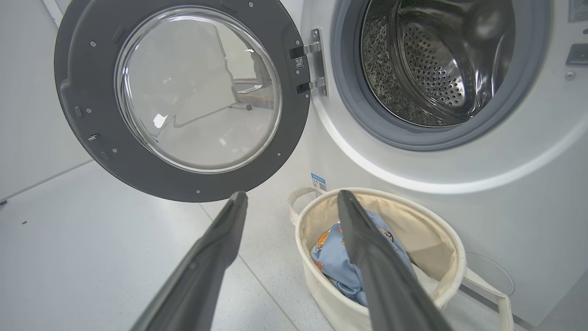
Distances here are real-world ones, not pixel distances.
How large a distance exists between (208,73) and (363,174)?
414mm

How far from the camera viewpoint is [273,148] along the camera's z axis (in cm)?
54.8

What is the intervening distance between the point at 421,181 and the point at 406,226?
0.104 m

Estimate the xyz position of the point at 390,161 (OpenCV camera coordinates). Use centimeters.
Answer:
(22.1, -0.6, 50.4)

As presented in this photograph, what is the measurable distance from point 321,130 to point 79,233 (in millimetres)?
1221

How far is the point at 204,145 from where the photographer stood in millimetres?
484

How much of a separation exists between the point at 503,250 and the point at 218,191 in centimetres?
56.5

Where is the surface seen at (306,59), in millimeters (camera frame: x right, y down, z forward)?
(33, -235, 502)

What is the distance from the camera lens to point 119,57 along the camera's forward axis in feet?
1.192

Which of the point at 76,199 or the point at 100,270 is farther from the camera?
the point at 76,199

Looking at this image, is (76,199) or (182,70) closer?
(182,70)

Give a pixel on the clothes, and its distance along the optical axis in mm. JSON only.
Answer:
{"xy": [335, 262], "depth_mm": 376}

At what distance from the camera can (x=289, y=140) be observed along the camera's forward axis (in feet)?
1.841

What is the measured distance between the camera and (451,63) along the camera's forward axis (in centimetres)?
60.9

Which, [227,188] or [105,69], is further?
[227,188]

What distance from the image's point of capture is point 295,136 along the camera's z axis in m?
0.565

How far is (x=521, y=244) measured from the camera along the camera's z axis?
1.111 feet

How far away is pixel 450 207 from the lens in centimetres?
41.1
